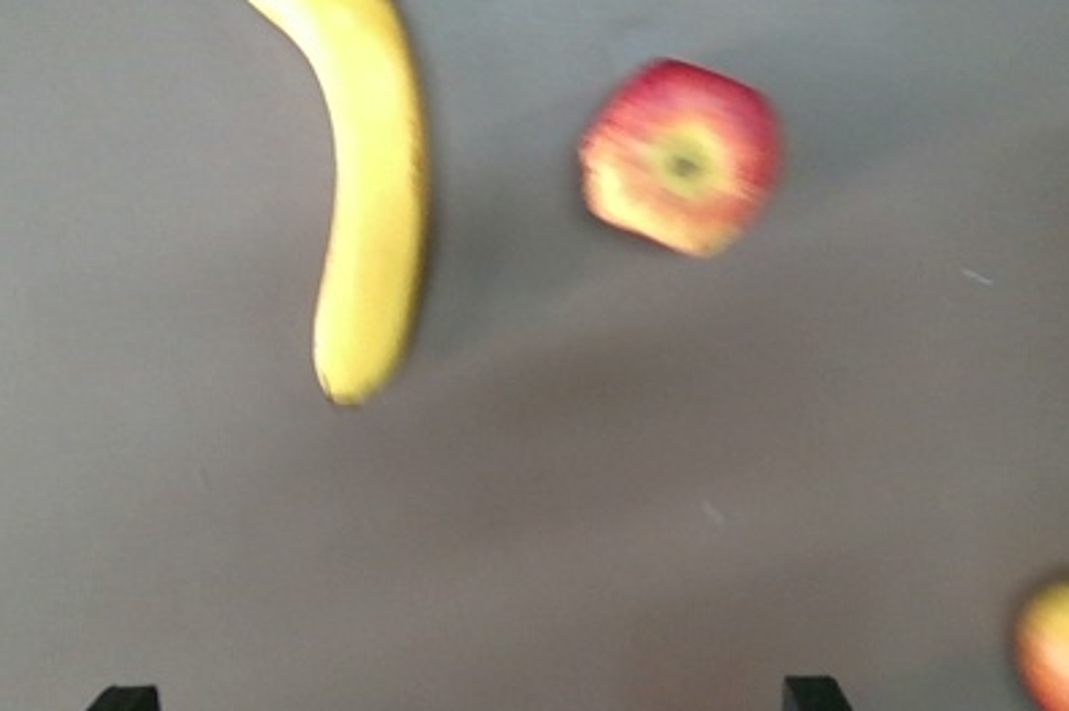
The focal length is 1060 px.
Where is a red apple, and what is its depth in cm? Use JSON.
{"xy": [685, 147], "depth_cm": 36.1}
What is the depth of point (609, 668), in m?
0.469
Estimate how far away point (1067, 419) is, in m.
0.444
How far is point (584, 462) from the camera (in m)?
0.447
